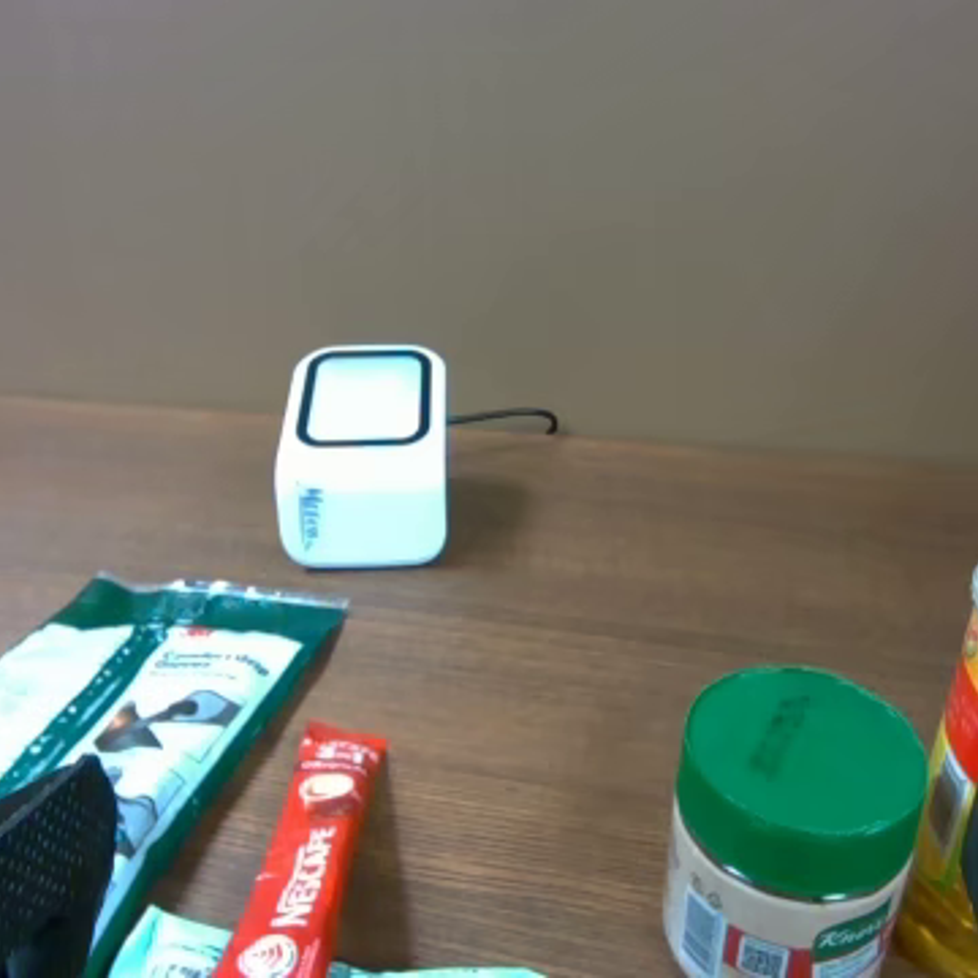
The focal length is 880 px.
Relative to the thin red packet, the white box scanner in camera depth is farther.
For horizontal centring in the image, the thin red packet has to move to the right.
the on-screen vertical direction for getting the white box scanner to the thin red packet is down
